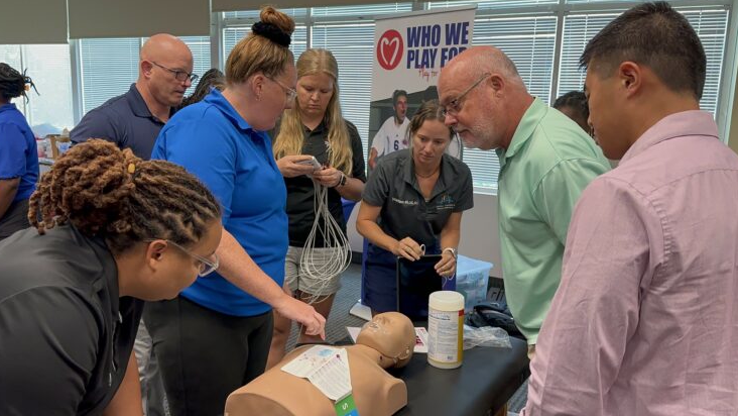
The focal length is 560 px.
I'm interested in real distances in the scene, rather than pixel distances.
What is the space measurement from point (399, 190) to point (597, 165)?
1.16 m

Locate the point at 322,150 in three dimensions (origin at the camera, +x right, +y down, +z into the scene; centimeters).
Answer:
(-20, -24, 235)

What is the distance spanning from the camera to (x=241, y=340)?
5.00 ft

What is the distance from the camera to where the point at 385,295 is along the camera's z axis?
253cm

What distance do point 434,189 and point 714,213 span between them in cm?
162

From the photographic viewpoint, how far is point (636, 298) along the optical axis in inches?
31.4

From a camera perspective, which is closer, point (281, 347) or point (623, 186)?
point (623, 186)

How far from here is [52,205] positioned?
35.9 inches

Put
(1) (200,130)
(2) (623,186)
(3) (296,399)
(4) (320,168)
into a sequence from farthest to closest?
(4) (320,168), (1) (200,130), (3) (296,399), (2) (623,186)

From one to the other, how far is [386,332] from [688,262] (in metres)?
0.84

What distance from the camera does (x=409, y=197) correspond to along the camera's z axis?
237 cm

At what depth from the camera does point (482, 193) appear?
14.4 feet

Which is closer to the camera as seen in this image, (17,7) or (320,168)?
(320,168)

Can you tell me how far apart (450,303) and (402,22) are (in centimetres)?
249

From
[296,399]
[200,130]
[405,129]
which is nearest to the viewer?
[296,399]

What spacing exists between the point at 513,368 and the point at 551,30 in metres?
3.10

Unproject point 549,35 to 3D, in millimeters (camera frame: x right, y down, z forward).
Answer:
(1306, -1240, 4024)

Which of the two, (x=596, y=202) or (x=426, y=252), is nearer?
(x=596, y=202)

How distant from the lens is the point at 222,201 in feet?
4.38

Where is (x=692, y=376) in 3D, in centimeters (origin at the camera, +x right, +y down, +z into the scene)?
(48, 25, 83)

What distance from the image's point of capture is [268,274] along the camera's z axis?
1568mm

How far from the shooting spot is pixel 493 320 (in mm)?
3240

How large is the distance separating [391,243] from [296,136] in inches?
23.4
